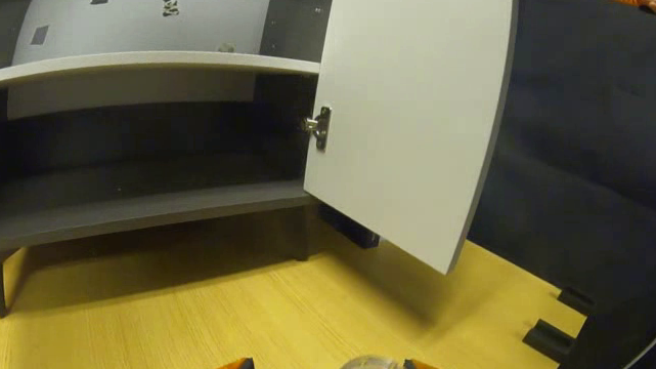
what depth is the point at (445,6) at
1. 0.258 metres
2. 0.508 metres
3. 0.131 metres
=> 1. 0.258 metres
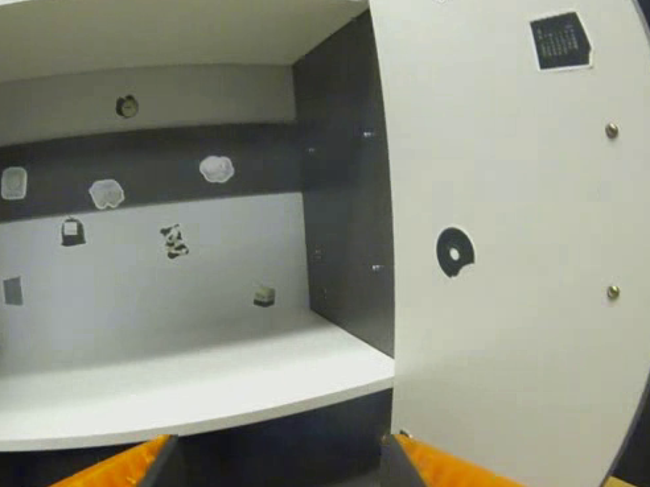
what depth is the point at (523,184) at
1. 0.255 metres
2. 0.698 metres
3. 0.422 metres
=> 1. 0.255 metres
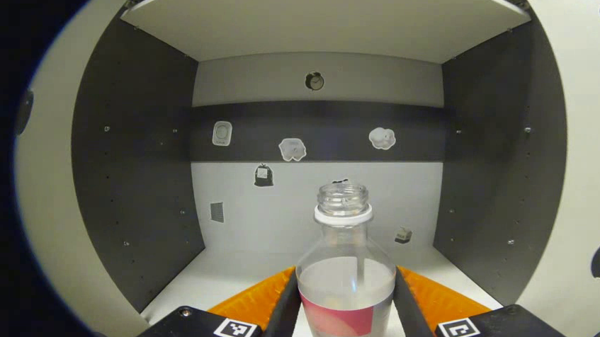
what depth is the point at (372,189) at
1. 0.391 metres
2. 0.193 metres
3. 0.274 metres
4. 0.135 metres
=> 1. 0.391 metres
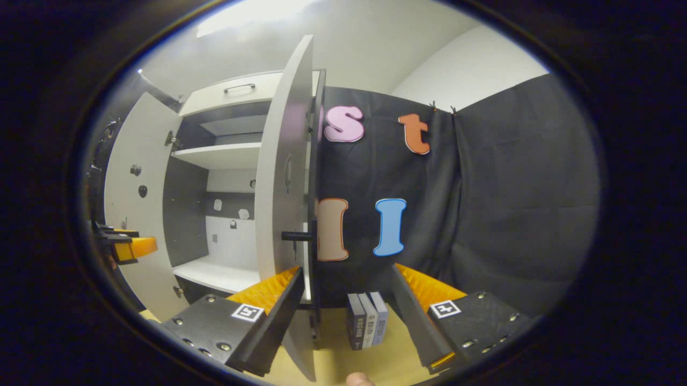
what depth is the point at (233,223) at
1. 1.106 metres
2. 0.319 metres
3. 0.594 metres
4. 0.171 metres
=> 3. 0.594 metres
